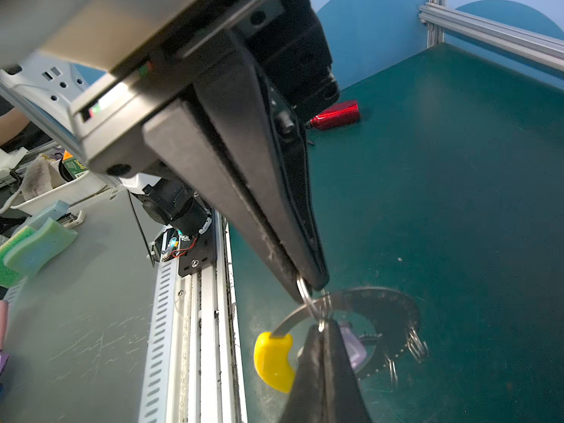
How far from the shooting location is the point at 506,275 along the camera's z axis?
29.9 centimetres

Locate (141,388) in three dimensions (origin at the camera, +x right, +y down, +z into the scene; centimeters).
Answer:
(-19.0, 22.7, 41.4)

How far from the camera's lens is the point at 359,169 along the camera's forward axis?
1.611 ft

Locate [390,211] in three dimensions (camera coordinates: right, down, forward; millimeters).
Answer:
(184, -2, 415)

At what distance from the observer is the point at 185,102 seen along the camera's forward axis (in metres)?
0.086

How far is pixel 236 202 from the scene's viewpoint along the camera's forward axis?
0.091 m

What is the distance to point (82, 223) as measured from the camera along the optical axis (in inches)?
28.79

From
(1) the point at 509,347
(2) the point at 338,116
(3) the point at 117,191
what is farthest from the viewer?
(3) the point at 117,191

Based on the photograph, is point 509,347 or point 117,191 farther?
point 117,191

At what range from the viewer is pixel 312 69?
0.111m

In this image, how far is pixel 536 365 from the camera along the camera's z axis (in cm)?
24.8

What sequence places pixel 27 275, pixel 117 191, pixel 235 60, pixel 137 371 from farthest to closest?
pixel 117 191 > pixel 27 275 > pixel 137 371 > pixel 235 60

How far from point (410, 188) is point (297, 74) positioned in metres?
0.382

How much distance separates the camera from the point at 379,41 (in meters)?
0.667

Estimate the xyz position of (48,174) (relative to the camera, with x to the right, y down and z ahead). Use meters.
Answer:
(-0.668, -0.107, 0.849)

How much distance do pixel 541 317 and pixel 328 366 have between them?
347mm

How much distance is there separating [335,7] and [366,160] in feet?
1.306

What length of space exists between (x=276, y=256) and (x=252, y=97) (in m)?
0.051

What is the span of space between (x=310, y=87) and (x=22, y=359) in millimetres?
672

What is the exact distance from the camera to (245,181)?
0.299ft

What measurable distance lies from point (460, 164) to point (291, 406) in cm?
48.1

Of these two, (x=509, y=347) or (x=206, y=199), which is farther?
(x=509, y=347)

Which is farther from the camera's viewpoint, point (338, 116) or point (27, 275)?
point (27, 275)
